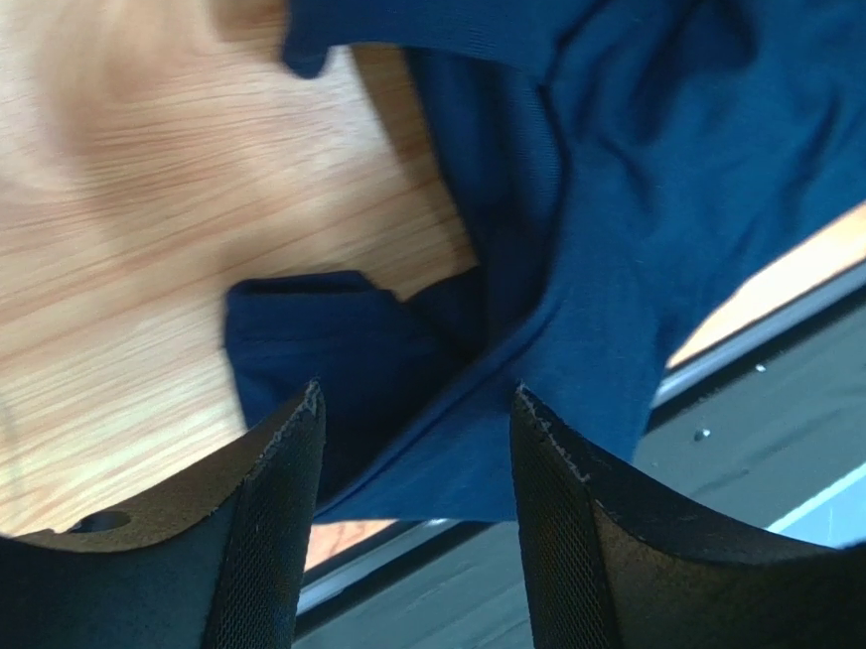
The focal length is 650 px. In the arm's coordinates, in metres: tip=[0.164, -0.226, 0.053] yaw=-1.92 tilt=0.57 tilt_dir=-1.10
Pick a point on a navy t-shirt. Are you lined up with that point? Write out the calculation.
Navy t-shirt: pixel (680, 98)
Spot straight below the gripper: (355, 320)
Offset right in the picture ≈ 0.102 m
Offset up in the picture ≈ 0.056 m
Picture right, in the arm's axes = (cos(yaw), sin(yaw)) = (cos(-1.92), sin(-1.92)) = (-0.342, -0.940)
Picture up, in the arm's axes = (-sin(yaw), cos(yaw)) = (0.940, -0.342)
Move = offset right × picture right + offset up × picture up = 0.102 × (-0.342, -0.940) + 0.056 × (0.940, -0.342) = (0.018, -0.115) m
Target = tip + move = (0.164, -0.226) + (0.018, -0.115) = (0.182, -0.341) m
Length of the move = √(0.018² + (-0.115)²) = 0.116 m
Lined up (within 0.02 m)? 0.116 ≥ 0.02, so no
